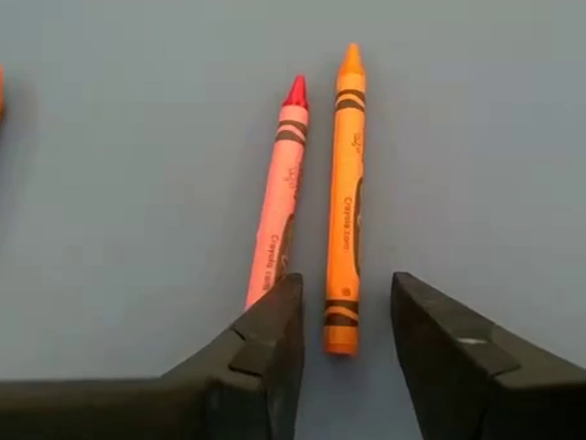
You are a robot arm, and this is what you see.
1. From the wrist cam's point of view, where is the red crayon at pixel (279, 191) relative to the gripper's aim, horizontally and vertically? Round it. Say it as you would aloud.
left: two centimetres, up: three centimetres
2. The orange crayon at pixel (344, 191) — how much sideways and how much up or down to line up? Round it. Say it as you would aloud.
left: zero centimetres, up: three centimetres
